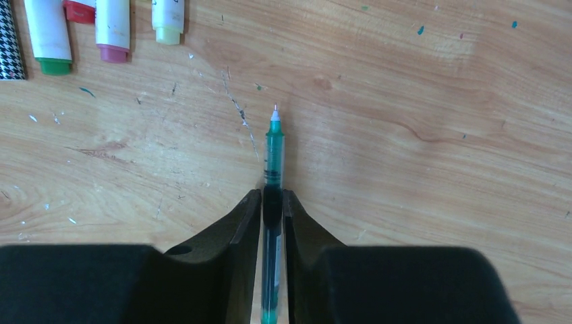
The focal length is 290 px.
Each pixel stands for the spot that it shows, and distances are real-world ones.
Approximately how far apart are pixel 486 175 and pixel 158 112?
0.175 meters

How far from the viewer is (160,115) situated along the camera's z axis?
0.141 m

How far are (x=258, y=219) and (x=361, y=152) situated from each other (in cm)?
6.3

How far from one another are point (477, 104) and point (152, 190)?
173mm

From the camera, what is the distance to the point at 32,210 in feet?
0.490

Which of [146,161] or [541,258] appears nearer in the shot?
[146,161]

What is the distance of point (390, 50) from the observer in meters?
0.139

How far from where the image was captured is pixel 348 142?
5.85 inches

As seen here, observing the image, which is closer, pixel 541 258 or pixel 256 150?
pixel 256 150

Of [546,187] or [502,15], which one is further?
[546,187]

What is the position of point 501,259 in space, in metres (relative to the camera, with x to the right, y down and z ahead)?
(0.129, 0.059, 0.169)

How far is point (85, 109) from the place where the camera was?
13.9 centimetres

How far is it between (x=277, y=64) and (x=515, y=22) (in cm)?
11.6

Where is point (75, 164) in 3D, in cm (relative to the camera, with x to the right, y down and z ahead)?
(-10.5, 0.2, 14.5)

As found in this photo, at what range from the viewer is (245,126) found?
5.68 inches

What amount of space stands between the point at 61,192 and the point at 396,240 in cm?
18.1

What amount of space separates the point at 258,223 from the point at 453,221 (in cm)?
11.2

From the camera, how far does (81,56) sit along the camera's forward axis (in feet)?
0.438

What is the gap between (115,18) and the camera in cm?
12.3

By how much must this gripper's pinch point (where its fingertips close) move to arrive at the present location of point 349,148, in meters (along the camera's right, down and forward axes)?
(0.040, -0.026, 0.000)

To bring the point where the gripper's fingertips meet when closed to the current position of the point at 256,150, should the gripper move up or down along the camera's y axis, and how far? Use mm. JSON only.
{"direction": "up", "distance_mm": 25}

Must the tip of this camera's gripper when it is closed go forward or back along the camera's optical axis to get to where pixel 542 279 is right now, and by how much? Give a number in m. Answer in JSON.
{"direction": "forward", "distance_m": 0.025}

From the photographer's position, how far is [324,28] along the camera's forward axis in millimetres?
135

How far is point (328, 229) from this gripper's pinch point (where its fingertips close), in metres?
0.037

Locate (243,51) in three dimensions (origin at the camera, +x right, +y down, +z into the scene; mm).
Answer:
(-19, -51, 136)
